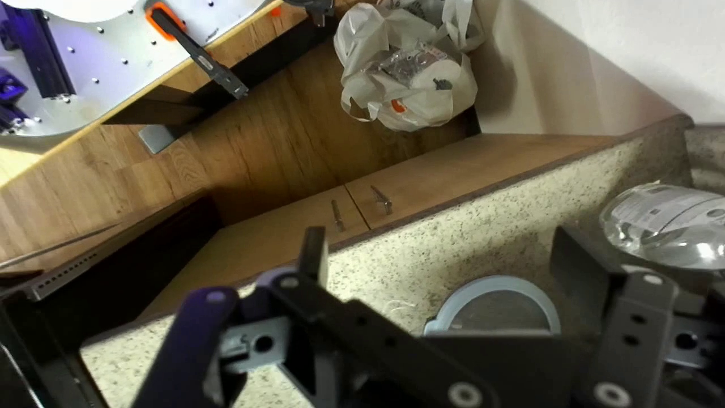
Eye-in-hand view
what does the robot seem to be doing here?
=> it's hard to tell, but the gripper seems to be hovering over a kitchen counter, maybe to handle something on it.
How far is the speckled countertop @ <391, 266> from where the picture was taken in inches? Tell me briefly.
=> About 21.9 inches.
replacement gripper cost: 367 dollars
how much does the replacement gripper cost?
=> the replacement gripper costs 367 dollars.
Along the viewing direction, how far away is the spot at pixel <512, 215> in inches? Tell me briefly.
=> 22.3 inches, roughly.
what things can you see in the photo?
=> gripper, countertop, cabinet doors, plastic bag, round light blue-rimmed item, clear plastic package, clamp, metal board with holes, wood floor
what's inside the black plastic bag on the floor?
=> the bag is actually white, and it seems to have some clear plastic packaging in it.
